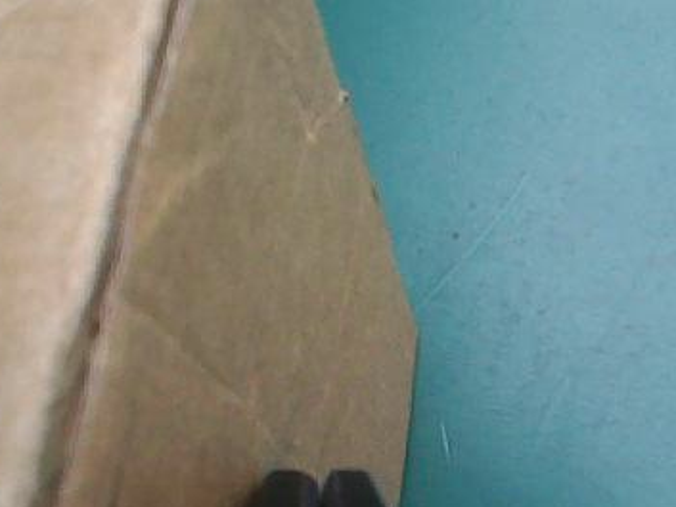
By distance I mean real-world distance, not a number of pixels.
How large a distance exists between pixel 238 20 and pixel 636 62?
0.601ft

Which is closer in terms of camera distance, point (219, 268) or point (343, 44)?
point (219, 268)

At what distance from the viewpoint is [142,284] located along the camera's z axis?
0.087 m

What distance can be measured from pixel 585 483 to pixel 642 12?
0.418 ft

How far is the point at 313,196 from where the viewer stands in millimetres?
139

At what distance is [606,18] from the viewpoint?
26.6 centimetres

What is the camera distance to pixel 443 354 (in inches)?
9.99

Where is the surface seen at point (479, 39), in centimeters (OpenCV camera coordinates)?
(4.0, -6.0, 27.1)

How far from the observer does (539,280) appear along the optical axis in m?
0.253

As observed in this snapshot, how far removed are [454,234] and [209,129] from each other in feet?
0.550

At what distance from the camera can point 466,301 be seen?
25.6 cm

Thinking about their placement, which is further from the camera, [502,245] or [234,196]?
[502,245]

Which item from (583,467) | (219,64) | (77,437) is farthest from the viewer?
(583,467)

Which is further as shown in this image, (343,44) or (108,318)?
(343,44)

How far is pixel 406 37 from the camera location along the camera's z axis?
275 millimetres

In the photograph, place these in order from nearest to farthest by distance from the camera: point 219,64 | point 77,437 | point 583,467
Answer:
point 77,437 → point 219,64 → point 583,467

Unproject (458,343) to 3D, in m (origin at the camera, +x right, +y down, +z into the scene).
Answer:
(0.032, 0.024, 0.254)

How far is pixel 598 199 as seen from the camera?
10.05 inches

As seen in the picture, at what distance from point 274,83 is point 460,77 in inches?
6.29

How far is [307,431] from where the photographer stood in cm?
14.3

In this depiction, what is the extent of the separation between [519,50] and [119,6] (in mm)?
195

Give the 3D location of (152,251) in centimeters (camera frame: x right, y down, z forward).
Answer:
(-1.7, 0.0, 8.8)
